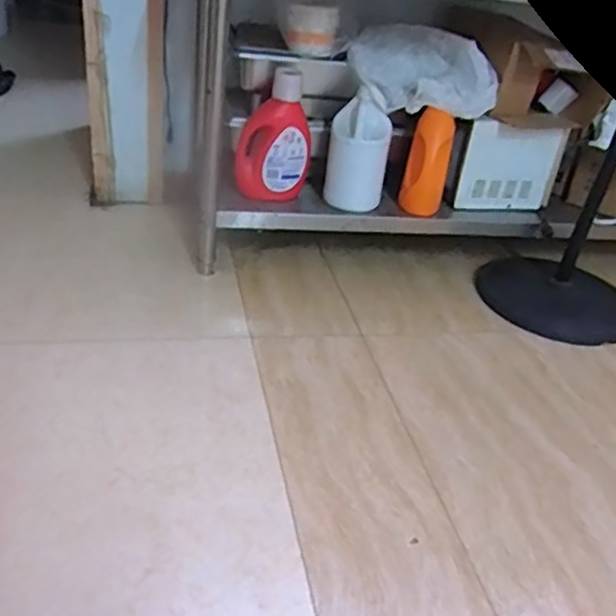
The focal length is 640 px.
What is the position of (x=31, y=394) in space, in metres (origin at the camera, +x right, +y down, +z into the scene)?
(-0.530, 0.167, 1.235)

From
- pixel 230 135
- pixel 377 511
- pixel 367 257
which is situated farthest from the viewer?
pixel 367 257

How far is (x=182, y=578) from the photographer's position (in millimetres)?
942

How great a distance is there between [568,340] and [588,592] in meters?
0.76

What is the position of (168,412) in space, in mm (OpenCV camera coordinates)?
(-265, 199, 1227)

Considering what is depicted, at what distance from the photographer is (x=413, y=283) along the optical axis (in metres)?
1.81

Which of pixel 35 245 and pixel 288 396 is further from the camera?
pixel 35 245

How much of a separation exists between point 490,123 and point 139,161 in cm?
104.7

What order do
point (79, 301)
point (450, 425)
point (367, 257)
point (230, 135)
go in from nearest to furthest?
point (450, 425) < point (79, 301) < point (230, 135) < point (367, 257)

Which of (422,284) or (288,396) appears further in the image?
(422,284)

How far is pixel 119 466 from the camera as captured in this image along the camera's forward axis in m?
1.10

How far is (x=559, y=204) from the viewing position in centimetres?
194.8

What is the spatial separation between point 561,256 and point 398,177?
48.8 centimetres

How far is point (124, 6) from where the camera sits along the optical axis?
5.690 feet

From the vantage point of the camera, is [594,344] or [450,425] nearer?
[450,425]

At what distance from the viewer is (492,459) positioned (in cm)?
123.7

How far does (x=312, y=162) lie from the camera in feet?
5.81

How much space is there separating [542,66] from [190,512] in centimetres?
133.4

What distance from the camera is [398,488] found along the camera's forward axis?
1123 mm

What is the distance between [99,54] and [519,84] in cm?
114.2

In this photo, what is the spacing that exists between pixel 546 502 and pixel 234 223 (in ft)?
3.10

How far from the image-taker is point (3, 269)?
1663 mm

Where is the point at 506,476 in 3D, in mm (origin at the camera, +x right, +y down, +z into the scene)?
(370, 314, 1202)
